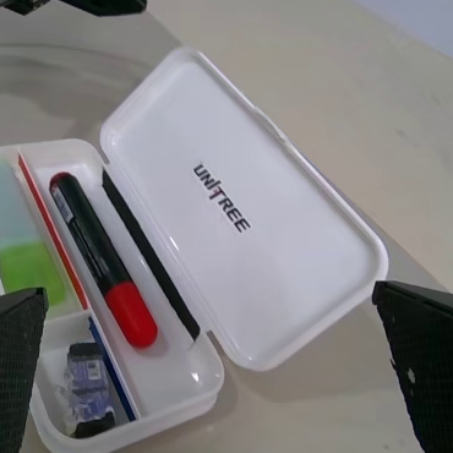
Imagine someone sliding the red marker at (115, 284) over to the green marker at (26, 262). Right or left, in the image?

left

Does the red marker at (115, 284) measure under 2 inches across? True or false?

true

